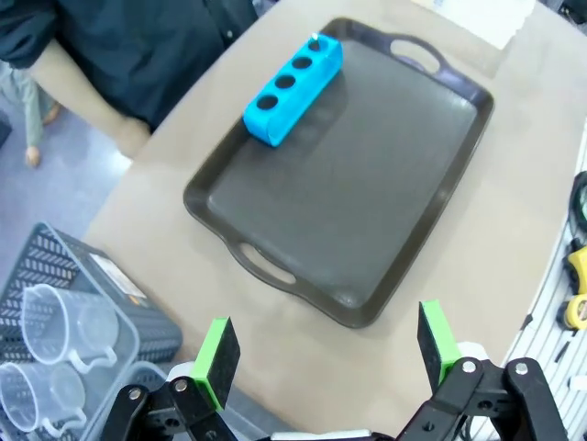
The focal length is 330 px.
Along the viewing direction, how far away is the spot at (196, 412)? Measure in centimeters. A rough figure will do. 8 cm.
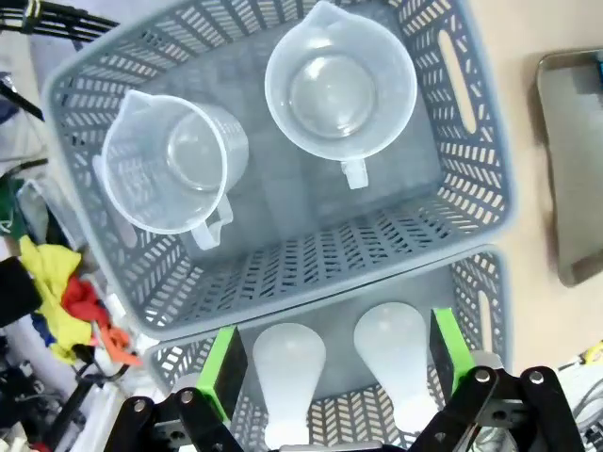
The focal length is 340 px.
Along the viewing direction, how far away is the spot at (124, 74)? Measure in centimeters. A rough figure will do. 25 cm.
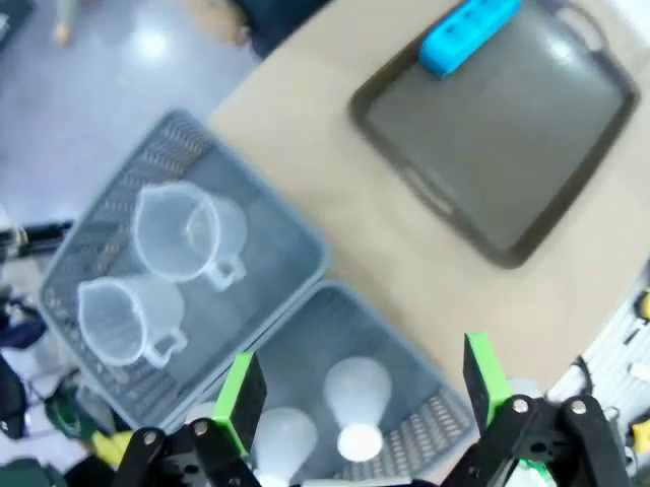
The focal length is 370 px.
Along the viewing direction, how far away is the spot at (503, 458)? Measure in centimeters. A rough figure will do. 7 cm.
